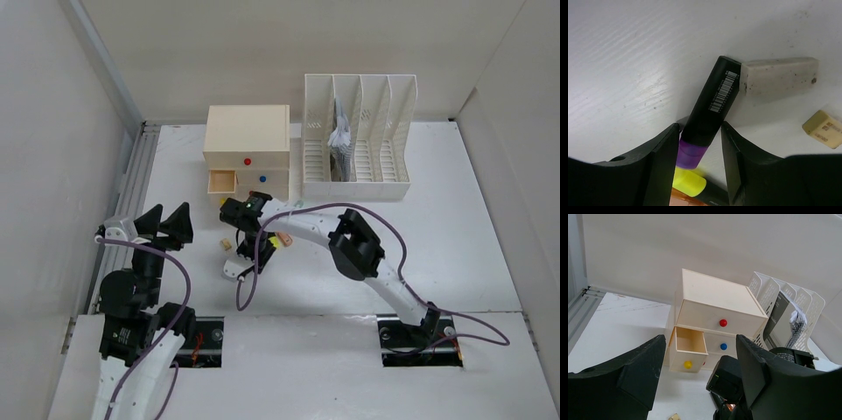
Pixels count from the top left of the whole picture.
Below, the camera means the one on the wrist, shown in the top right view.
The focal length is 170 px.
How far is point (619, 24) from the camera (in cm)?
10.9
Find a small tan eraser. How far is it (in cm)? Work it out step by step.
Position in the image: (822, 128)
Opposite edges: (818, 140), (834, 117)
Apparent size = sqrt((834 - 818)**2 + (140 - 117)**2) = 28 px
True size ~ 2.3 cm
Distance from the camera = focal length * true size / apparent size = 170 * 2.3 / 28 = 14.0 cm
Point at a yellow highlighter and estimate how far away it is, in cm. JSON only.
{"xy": [690, 182], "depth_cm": 16.7}
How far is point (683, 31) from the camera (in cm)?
11.2
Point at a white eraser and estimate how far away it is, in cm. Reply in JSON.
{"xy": [777, 76], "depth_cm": 11.6}
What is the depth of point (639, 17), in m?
0.107
